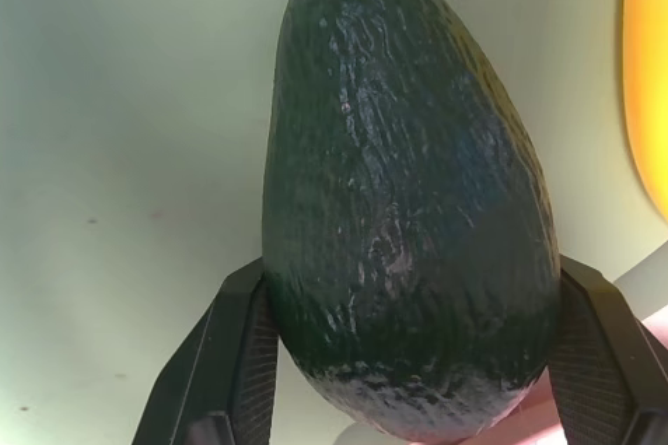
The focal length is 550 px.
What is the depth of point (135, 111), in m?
0.119
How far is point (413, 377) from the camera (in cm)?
9.5
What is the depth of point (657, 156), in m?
0.157
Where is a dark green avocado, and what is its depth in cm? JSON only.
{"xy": [411, 256], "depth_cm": 8.9}
